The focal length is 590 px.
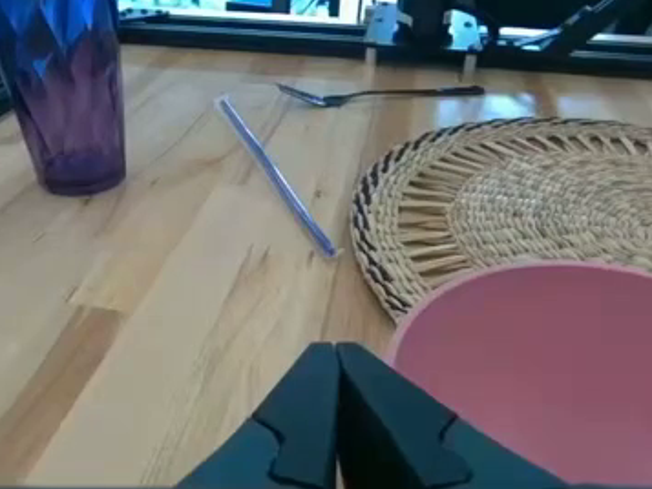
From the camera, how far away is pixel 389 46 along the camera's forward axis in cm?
68.2

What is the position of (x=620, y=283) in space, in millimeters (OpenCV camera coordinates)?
(107, 15, 223)

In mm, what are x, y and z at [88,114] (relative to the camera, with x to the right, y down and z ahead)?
(-157, -86, 384)

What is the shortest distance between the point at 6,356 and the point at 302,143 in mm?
297

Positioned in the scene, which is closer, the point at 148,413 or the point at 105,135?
the point at 148,413

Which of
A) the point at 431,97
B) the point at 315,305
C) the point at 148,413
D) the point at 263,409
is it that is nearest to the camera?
the point at 263,409

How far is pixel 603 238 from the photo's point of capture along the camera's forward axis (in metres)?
0.38

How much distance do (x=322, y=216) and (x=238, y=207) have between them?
0.06 m

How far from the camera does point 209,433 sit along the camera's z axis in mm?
246

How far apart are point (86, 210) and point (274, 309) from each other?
0.537ft

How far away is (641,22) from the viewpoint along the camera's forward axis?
27.41 inches

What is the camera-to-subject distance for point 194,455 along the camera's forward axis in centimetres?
23.7

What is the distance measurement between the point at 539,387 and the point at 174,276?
0.665 ft

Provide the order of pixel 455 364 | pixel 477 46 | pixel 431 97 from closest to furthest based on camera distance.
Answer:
pixel 455 364
pixel 431 97
pixel 477 46

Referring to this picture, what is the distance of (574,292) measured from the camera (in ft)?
0.74

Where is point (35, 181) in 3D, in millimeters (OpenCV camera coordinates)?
(-214, -46, 422)

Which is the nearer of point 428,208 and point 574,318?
point 574,318

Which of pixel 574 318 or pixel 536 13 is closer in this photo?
pixel 574 318

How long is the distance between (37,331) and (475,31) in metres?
0.58

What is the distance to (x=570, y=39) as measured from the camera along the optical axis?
0.66 m

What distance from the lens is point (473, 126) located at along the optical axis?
52.2 cm

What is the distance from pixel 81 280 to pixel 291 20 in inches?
21.01

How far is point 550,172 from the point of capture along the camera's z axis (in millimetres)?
454
